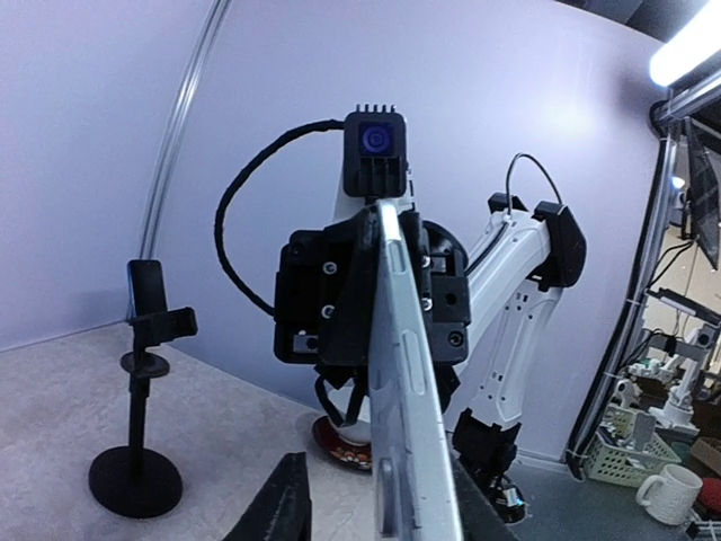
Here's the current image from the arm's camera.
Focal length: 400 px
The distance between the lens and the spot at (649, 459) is 57.5 centimeters.
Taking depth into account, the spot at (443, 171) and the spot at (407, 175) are 51.6 centimeters apart.
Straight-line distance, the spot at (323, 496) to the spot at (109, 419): 31.5 centimeters.
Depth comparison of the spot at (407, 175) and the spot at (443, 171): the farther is the spot at (443, 171).
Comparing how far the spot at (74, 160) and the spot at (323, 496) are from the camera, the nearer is the spot at (323, 496).
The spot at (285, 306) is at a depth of 19.4 centimeters.
